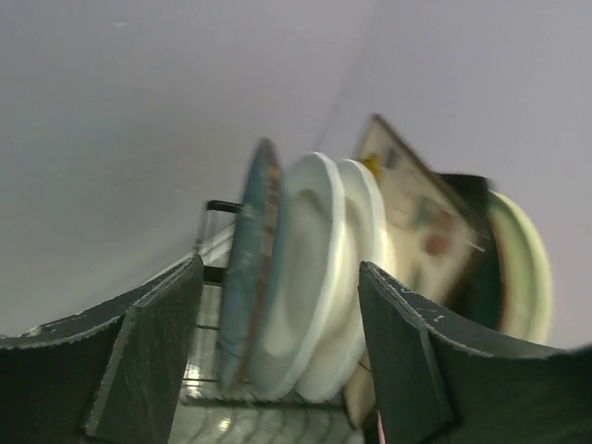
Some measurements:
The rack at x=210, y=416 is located 425 mm from the end effector's fingertips.
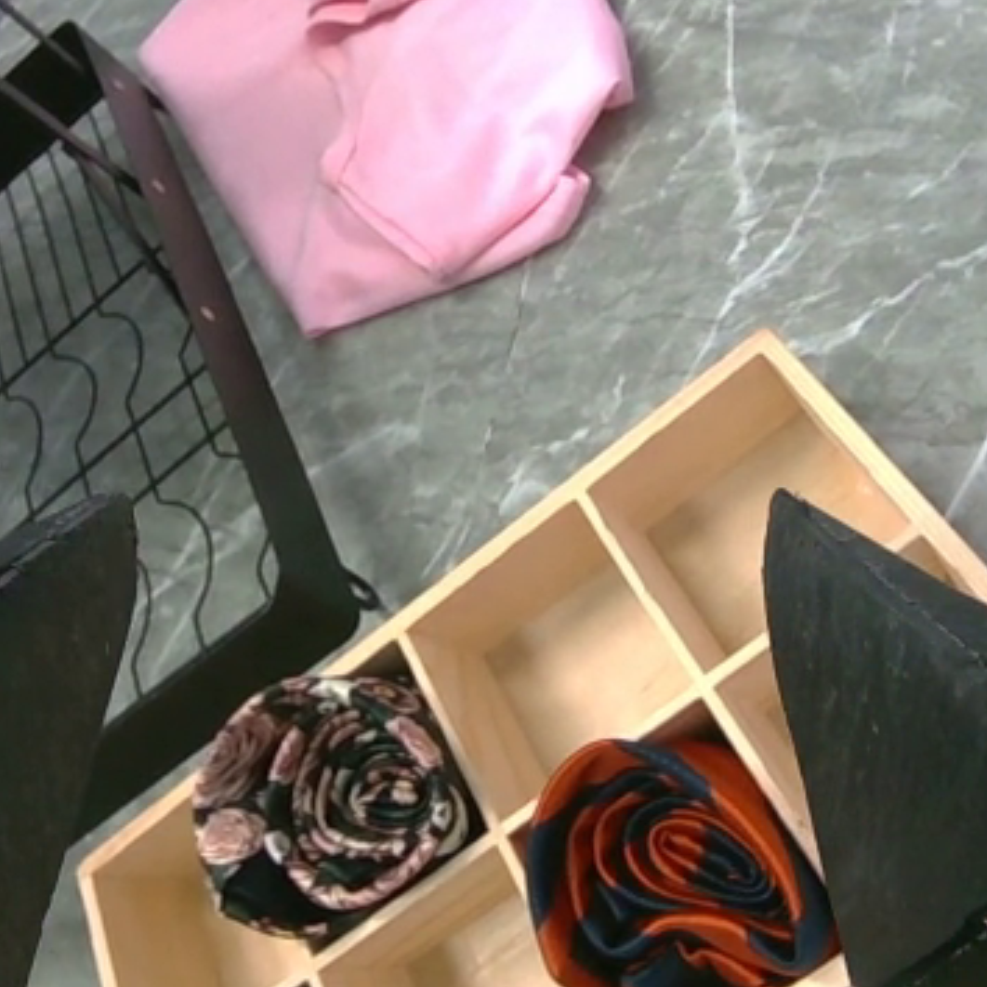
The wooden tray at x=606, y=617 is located 246 mm from the end effector's fingertips.
